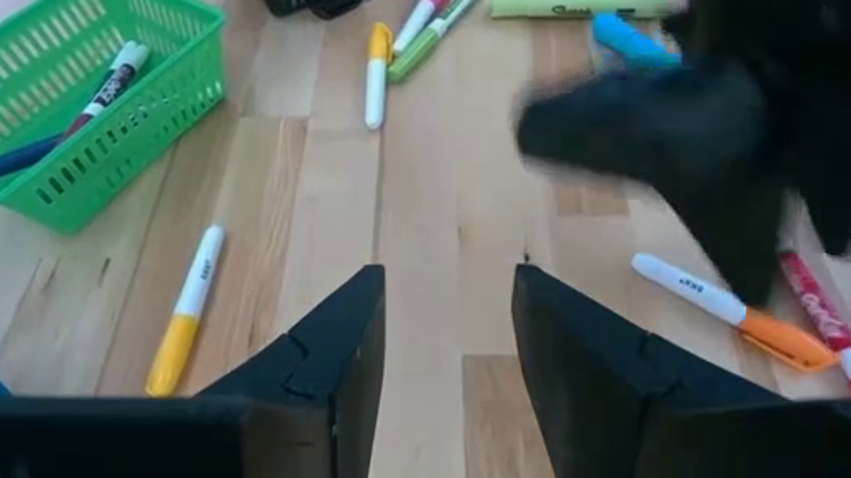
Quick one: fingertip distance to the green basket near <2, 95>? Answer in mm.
I estimate 329 millimeters.

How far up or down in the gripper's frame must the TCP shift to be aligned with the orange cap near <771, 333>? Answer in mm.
It's 80 millimeters down in the gripper's frame.

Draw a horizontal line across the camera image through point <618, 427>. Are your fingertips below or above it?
In the camera image, the fingertips are above point <618, 427>.

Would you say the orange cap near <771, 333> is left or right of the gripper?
The answer is right.

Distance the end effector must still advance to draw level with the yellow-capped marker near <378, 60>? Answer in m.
The yellow-capped marker near <378, 60> is 0.25 meters ahead.

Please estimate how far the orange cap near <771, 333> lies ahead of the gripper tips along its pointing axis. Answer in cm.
Approx. 10 centimeters.

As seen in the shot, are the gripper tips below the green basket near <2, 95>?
Yes.

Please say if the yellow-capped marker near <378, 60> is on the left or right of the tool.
My answer: left.

